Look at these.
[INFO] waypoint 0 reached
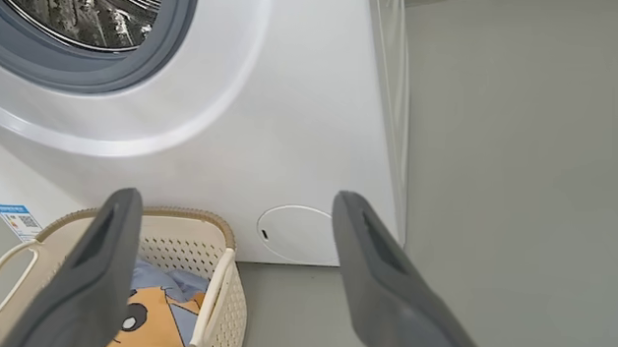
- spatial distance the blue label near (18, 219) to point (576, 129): 0.79 m
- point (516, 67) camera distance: 0.85 m
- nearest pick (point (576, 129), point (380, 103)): Point (380, 103)
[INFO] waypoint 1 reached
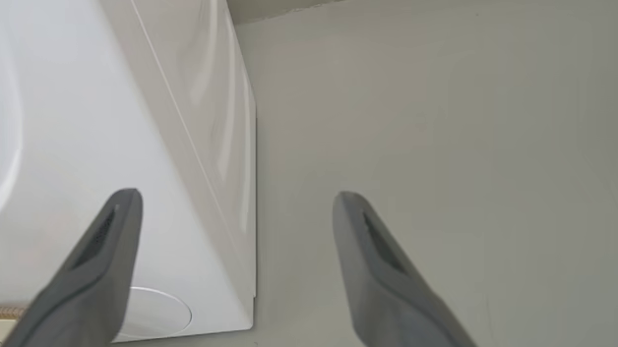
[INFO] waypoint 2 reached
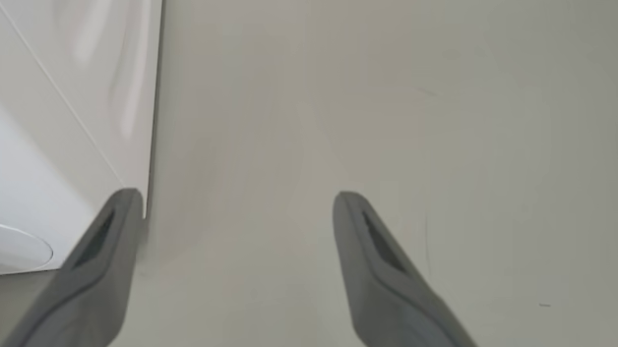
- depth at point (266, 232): 0.41 m
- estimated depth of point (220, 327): 0.37 m
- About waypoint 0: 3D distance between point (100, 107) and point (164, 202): 0.14 m
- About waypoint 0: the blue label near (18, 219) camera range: 0.66 m
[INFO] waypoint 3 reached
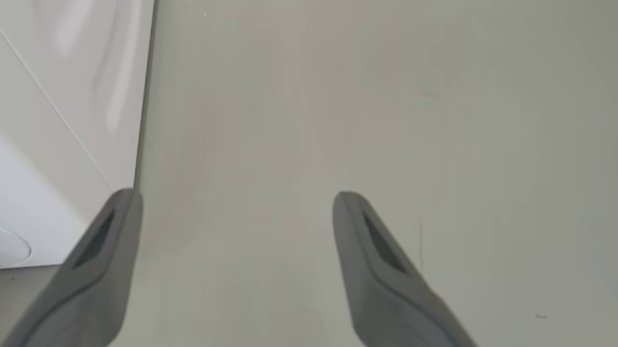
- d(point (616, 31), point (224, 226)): 0.39 m
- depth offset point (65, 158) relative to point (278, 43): -0.22 m
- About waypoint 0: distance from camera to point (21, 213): 0.65 m
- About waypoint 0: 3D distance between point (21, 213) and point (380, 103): 0.53 m
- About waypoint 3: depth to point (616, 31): 0.47 m
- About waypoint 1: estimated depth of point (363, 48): 0.88 m
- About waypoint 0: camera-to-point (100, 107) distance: 0.50 m
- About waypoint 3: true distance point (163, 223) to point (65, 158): 0.13 m
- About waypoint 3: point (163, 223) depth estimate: 0.40 m
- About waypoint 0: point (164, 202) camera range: 0.56 m
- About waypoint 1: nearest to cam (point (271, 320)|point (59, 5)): Point (59, 5)
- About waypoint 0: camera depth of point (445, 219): 0.64 m
